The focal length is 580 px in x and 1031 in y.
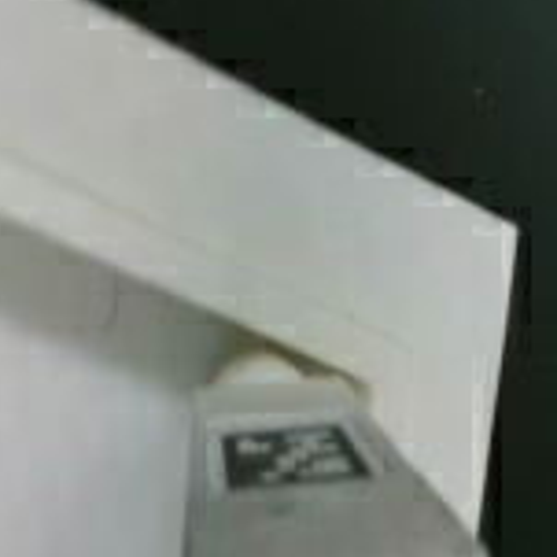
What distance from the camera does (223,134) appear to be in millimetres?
118

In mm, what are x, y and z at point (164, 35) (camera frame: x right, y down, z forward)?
(-28, -34, 145)

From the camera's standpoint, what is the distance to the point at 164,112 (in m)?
0.117

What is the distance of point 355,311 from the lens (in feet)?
0.400

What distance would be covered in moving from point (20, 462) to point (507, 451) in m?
0.124

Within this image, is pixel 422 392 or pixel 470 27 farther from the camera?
pixel 470 27

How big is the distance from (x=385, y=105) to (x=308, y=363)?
0.048 meters

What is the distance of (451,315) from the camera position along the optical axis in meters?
0.124

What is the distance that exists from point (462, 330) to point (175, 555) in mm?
75

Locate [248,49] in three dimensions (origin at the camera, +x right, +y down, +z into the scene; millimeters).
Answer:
(-7, -32, 147)

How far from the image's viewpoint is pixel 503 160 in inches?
6.12

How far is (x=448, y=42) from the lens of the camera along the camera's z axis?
15.3cm

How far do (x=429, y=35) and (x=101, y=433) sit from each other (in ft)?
0.330

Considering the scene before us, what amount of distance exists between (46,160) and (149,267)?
0.90 inches

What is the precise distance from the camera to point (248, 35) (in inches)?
5.79

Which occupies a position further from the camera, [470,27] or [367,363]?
[470,27]

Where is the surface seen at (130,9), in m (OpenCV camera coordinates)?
(-0.036, -0.037, 0.144)

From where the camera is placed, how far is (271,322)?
0.120 meters

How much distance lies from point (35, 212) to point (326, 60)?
0.241ft

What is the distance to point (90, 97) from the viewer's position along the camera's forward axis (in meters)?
0.115
